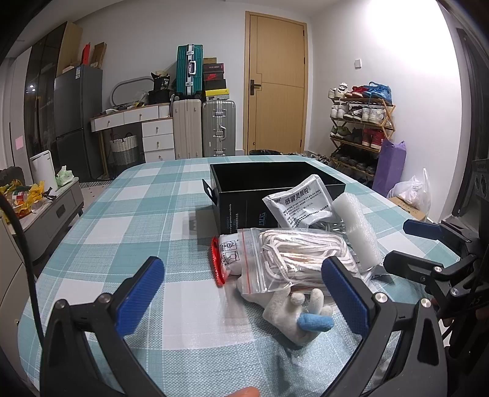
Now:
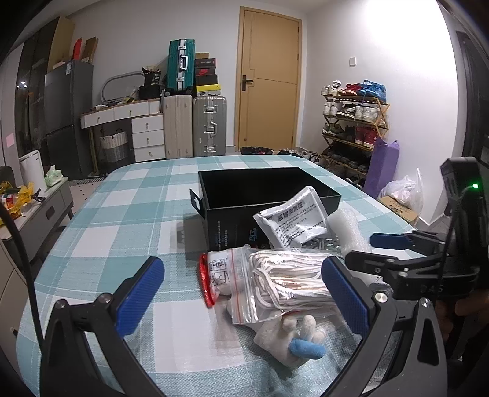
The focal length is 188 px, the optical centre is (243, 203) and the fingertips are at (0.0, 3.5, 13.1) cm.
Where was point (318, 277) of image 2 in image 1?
[326, 256]
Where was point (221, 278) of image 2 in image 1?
[231, 257]
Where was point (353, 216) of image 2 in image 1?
[357, 201]
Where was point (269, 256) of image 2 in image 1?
[278, 234]
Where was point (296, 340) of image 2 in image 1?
[304, 314]
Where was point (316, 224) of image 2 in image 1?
[322, 209]
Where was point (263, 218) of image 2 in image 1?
[271, 200]
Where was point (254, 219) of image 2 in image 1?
[263, 202]
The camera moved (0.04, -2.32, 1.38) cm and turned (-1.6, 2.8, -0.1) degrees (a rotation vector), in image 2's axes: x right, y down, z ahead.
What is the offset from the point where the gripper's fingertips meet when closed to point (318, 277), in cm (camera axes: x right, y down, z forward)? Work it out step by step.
In image 1: (326, 256)
Lens distortion: too large to triangulate
Depth ≈ 15.9 cm
Right of the camera ≈ 7.2 cm
Down from the camera ≈ 7.1 cm
Offset = (right, down, depth) - fingertips = (7.2, 7.1, 15.9) - (0.0, 3.5, 13.1) = (7.2, 3.6, 2.8) cm
Would closing now pinch that exact spot? no
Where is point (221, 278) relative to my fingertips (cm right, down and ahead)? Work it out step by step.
In image 1: (231, 257)
Lens distortion: too large to triangulate
Depth ≈ 16.9 cm
Right of the camera ≈ -2.2 cm
Down from the camera ≈ 7.2 cm
Offset = (right, down, depth) - fingertips = (-2.2, 7.2, 16.9) - (0.0, 3.5, 13.1) = (-2.2, 3.7, 3.8) cm
Would closing now pinch that exact spot? no
